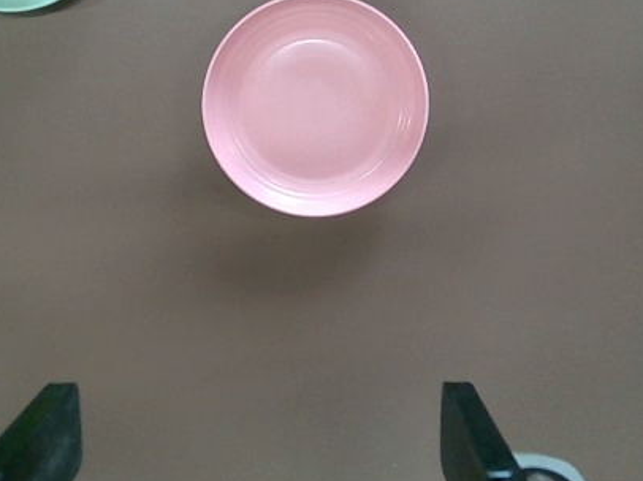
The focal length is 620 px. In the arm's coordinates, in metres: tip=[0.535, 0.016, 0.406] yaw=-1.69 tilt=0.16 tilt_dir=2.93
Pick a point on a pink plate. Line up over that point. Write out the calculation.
Pink plate: pixel (315, 103)
Going straight down, the gripper lands at: (295, 122)
Offset right in the picture ≈ 0.018 m
Offset up in the picture ≈ 0.017 m
Picture right, in the arm's axes = (cos(yaw), sin(yaw)) = (cos(-1.69), sin(-1.69)) = (-0.119, -0.993)
Picture up, in the arm's axes = (-sin(yaw), cos(yaw)) = (0.993, -0.119)
Move = offset right × picture right + offset up × picture up = 0.018 × (-0.119, -0.993) + 0.017 × (0.993, -0.119) = (0.015, -0.020) m
New position = tip + move = (0.535, 0.016) + (0.015, -0.020) = (0.550, -0.004) m
Length of the move = √(0.015² + (-0.020)²) = 0.025 m
Lined up already (within 0.02 m)? 0.025 ≥ 0.02, so no
